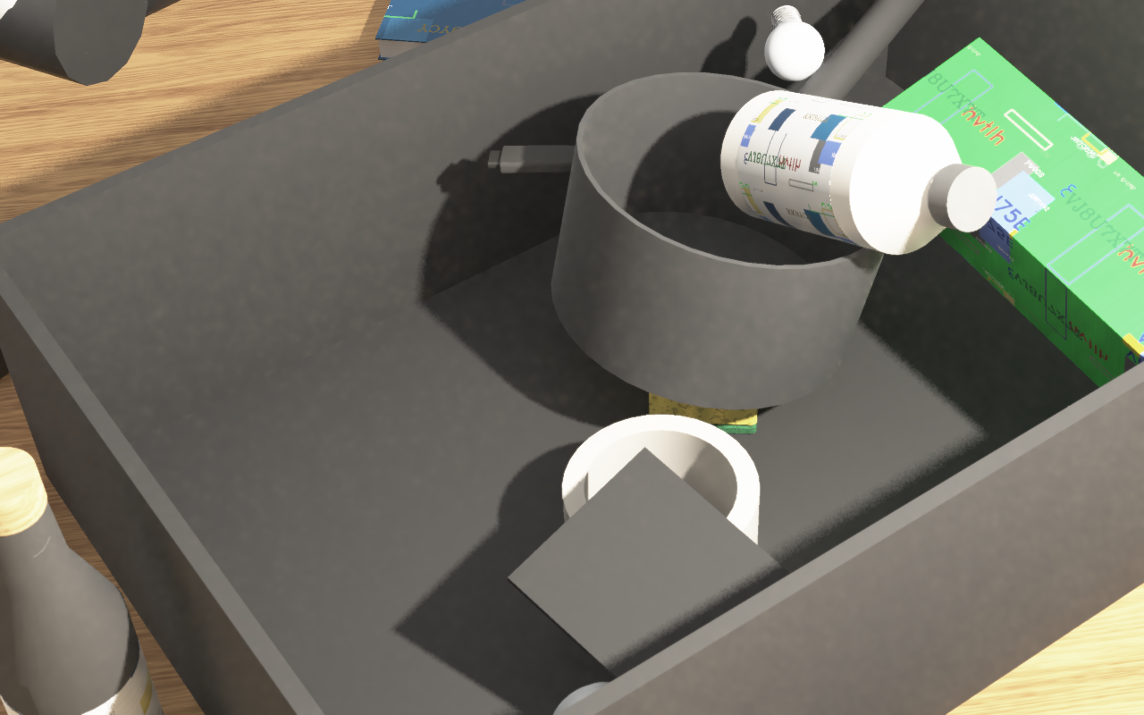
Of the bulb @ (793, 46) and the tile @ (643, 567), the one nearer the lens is the tile.
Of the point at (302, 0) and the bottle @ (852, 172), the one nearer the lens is the bottle @ (852, 172).
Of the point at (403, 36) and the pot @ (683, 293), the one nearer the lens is the pot @ (683, 293).
